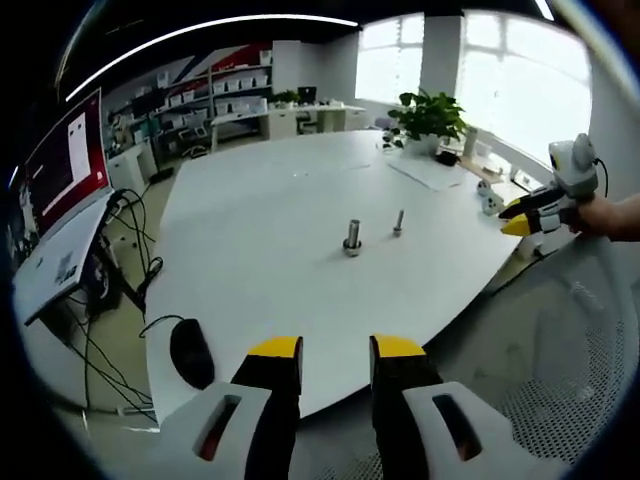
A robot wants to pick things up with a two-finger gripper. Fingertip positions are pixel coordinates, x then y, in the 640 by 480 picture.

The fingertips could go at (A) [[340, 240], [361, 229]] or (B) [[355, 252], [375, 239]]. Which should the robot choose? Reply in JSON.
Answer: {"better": "A", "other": "misses"}

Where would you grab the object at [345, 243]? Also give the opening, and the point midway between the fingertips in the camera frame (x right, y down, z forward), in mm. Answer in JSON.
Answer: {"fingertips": [[341, 235], [364, 239]], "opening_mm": 42, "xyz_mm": [36, -10, 379]}

